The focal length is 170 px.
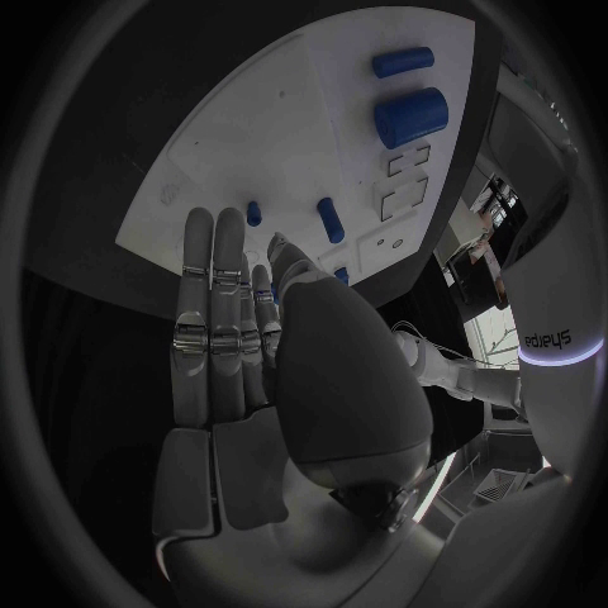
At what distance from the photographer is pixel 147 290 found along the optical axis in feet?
0.632

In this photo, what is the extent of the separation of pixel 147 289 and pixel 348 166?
29.3 centimetres

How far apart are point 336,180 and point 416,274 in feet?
1.627

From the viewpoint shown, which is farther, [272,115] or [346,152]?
[346,152]

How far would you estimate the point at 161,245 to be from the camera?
0.143 metres

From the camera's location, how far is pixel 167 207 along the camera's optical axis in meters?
0.115

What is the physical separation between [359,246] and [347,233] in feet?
0.128

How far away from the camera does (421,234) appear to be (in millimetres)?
285

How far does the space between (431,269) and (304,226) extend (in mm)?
1545

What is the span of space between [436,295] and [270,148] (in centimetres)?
158.2

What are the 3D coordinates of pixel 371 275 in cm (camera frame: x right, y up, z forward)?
(17.1, 5.2, 38.0)

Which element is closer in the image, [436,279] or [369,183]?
[369,183]

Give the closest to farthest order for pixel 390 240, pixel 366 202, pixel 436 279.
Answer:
1. pixel 366 202
2. pixel 390 240
3. pixel 436 279

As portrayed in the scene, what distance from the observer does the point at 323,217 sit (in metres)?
0.153

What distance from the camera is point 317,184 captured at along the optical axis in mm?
138

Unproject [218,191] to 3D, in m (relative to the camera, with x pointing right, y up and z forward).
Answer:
(-0.064, 0.070, 0.114)

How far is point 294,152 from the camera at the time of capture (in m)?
0.109

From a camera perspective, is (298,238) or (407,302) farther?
(407,302)

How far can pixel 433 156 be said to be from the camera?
0.460 feet

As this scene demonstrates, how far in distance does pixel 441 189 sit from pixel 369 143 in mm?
168

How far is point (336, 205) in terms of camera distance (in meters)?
0.166

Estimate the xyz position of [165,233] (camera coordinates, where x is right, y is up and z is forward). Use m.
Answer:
(-0.136, 0.056, 0.135)

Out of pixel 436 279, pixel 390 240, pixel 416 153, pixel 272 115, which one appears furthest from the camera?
pixel 436 279
